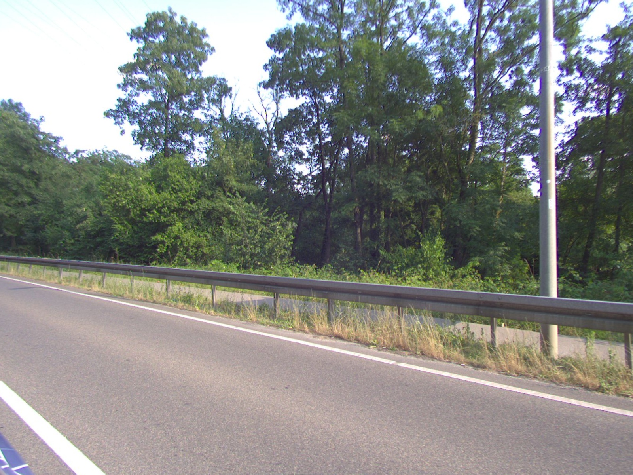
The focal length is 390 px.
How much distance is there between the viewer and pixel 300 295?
276 inches

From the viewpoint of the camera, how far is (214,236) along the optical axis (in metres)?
18.4

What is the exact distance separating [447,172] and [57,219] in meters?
29.6

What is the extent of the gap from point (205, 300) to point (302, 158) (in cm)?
1777

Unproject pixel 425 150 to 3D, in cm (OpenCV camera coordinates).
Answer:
(513, -399, 1884)

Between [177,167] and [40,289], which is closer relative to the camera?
[40,289]

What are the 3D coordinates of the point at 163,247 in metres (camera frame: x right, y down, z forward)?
(-6.90, 0.41, 17.49)

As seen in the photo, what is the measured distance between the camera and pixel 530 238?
14850 millimetres

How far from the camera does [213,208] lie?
17950mm

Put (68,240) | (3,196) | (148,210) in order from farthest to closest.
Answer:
1. (3,196)
2. (68,240)
3. (148,210)

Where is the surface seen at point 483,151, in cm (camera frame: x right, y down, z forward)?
(715, -358, 1724)

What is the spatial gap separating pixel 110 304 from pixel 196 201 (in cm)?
1001

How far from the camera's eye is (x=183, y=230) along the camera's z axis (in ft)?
57.7

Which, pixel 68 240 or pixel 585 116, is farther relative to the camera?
pixel 68 240

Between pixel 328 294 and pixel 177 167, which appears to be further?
pixel 177 167

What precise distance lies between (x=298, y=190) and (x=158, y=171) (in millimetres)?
9817

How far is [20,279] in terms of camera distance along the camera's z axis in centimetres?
1637

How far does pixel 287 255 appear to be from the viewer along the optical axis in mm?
14750

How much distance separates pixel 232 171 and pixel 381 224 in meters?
8.24

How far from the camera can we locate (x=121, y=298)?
10321 millimetres

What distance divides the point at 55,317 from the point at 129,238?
1202 cm

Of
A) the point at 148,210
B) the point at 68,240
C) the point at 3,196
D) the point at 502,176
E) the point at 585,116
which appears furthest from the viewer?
the point at 3,196

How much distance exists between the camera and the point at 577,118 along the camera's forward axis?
4.81 meters
